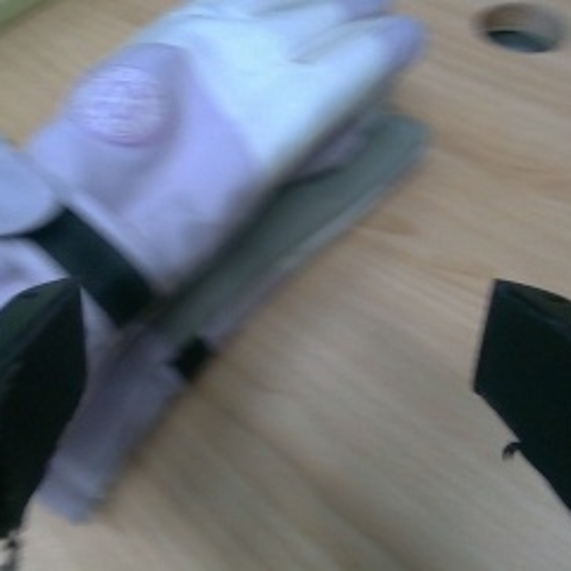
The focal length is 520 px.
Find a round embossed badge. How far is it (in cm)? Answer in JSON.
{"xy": [120, 101], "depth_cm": 16.0}
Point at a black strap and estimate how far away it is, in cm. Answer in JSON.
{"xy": [96, 265], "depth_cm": 13.2}
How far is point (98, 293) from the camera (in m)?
0.13
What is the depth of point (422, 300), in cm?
20.5
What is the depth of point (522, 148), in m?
0.24
